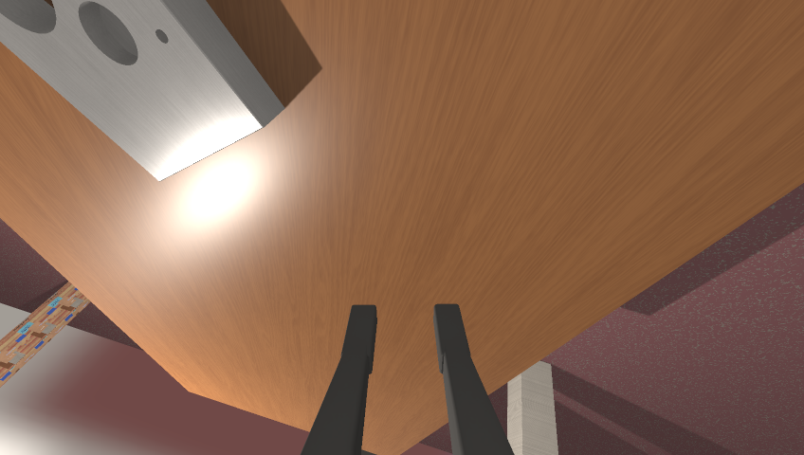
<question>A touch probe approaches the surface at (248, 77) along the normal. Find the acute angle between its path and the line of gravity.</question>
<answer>90°</answer>
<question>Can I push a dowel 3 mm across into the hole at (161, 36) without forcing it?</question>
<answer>Yes</answer>
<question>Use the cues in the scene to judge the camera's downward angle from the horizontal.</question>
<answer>43°</answer>
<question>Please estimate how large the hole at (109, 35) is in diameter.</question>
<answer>25 mm</answer>
